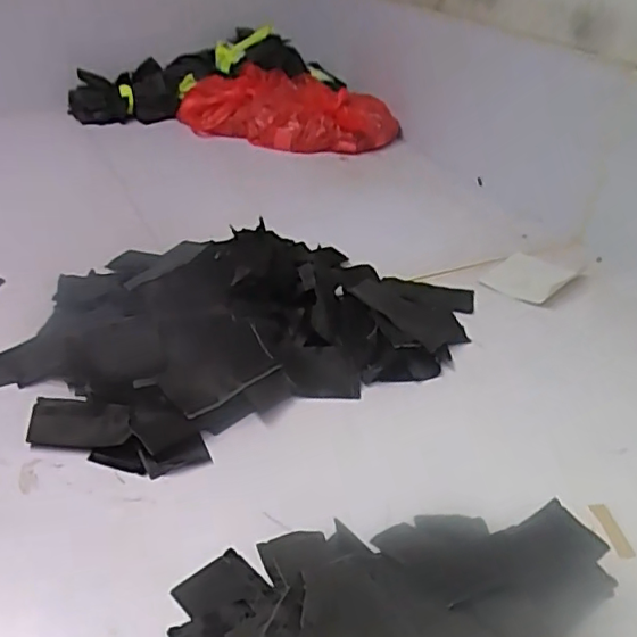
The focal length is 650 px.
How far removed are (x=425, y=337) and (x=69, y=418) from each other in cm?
36.9

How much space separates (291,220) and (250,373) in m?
0.785

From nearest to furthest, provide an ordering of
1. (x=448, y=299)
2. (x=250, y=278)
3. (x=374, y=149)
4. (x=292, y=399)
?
(x=292, y=399), (x=250, y=278), (x=448, y=299), (x=374, y=149)

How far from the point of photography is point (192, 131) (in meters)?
1.320

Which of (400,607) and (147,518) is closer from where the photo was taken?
(400,607)

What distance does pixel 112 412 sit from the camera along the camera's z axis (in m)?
0.571

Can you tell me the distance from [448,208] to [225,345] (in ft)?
2.559

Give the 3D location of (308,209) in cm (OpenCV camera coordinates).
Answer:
(-2.0, -22.5, 133.7)

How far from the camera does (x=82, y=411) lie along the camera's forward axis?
565mm

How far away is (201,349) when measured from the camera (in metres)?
0.613

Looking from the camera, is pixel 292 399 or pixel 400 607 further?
pixel 292 399

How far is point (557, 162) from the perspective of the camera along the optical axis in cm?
113.2

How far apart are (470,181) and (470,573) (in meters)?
0.945

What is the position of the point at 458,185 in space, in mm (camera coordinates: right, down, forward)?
(274, -259, 1275)

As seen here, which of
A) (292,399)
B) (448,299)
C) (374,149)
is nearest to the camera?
(292,399)

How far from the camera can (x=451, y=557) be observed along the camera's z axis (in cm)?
47.2

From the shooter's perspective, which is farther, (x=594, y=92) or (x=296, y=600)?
(x=594, y=92)

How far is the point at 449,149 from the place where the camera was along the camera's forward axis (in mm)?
1280

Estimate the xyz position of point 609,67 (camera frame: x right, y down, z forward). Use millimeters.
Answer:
(428, -370, 972)

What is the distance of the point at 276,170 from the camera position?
130.6 cm

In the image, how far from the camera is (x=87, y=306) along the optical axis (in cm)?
70.6

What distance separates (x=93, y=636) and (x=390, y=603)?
0.198 m

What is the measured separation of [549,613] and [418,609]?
9.7 cm
